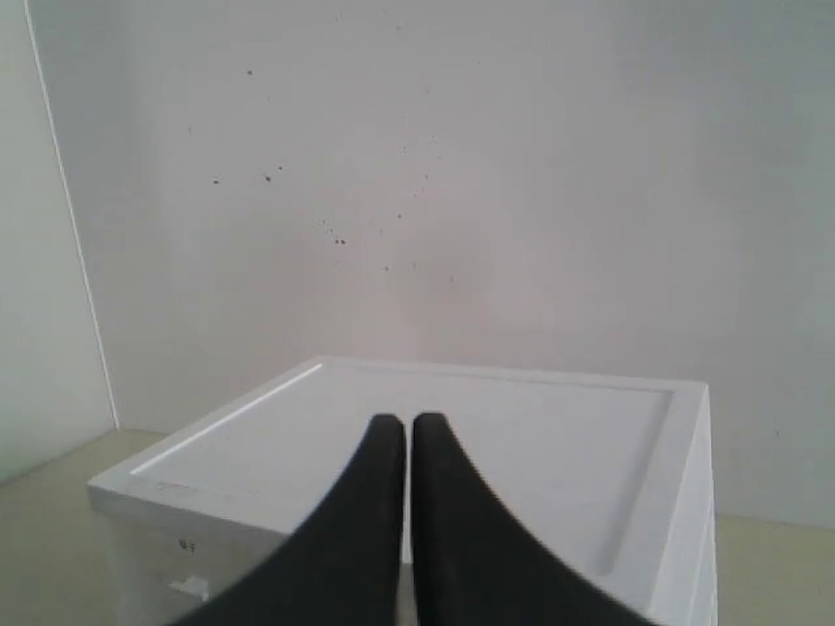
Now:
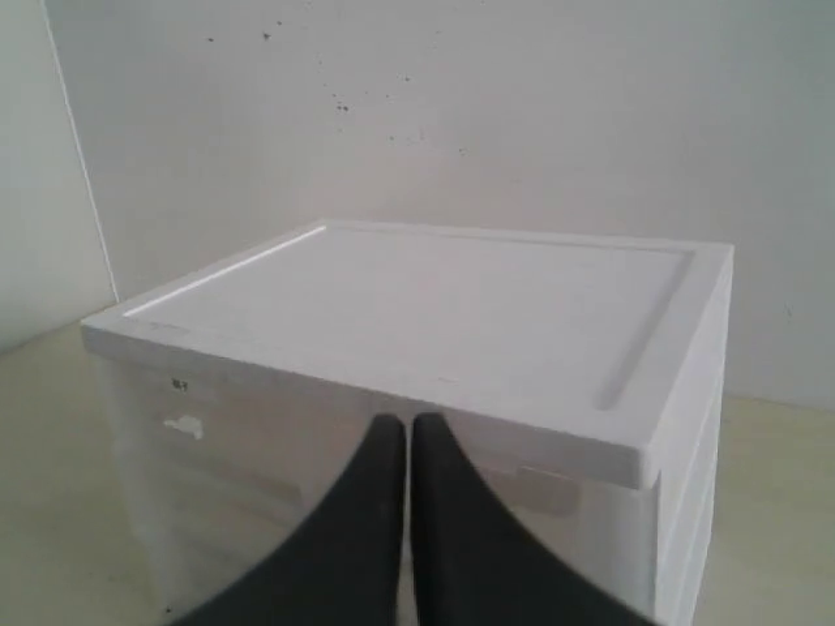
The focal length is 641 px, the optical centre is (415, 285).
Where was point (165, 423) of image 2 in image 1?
[170, 585]
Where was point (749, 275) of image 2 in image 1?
[737, 396]
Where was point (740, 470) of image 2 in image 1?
[748, 598]
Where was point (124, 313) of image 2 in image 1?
[131, 471]
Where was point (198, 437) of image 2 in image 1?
[204, 600]
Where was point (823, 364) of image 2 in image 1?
[820, 482]
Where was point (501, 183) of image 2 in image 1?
[492, 309]
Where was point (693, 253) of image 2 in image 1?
[677, 391]
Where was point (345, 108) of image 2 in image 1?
[341, 243]
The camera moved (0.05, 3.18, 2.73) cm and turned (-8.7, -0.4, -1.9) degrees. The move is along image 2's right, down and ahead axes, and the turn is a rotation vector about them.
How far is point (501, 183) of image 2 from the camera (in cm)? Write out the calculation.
Same point in image 1: (492, 309)
Lens distortion: small
Corrected for the turn = (492, 309) rotated by (8.7, 0.4, 1.9) degrees = (498, 214)
Disparity in y = 214 - 183 = 31 px
Pixels from centre = 214 - 285 = -71 px
Depth = (focal length * move down - pixels from centre * move ahead) / disparity = (641 * 3.18 - (-71) * 2.73) / 31 = (2038.38 - (-193.83)) / 31 = 2232.21 / 31 = 72.0 cm
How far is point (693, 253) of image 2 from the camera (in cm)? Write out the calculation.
Same point in image 1: (677, 391)
Lens distortion: small
Corrected for the turn = (677, 391) rotated by (8.7, 0.4, 1.9) degrees = (676, 301)
Disparity in y = 301 - 253 = 48 px
Pixels from centre = 301 - 285 = 16 px
Depth = (focal length * move down - pixels from centre * move ahead) / disparity = (641 * 3.18 - 16 * 2.73) / 48 = (2038.38 - 43.68) / 48 = 1994.7 / 48 = 41.6 cm
